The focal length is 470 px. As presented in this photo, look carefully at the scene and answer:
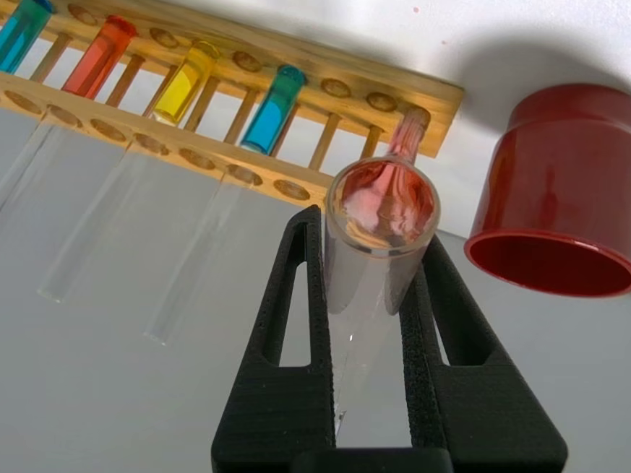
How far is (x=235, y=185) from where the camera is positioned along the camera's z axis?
10.65 inches

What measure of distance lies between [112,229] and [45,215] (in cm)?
7.3

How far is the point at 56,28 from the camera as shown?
32.8 cm

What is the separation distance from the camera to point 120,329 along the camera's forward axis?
0.444 meters

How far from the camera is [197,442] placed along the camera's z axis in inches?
16.36

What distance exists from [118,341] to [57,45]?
26.0 centimetres

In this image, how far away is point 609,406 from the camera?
419 mm

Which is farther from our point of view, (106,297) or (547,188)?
(106,297)

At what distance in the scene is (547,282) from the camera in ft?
0.870

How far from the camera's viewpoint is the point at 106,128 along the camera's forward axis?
284 mm

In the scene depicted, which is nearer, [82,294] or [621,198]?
[621,198]

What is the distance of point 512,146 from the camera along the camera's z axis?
9.45 inches

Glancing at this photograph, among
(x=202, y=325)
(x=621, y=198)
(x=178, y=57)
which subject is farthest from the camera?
(x=202, y=325)

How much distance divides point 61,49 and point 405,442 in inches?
16.44

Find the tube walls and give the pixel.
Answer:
(378, 236)

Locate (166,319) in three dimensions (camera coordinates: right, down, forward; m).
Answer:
(-0.076, 0.043, 0.239)

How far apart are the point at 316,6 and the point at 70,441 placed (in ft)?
1.364

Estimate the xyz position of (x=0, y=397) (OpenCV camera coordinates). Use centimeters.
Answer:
(-29.2, 14.9, 42.9)
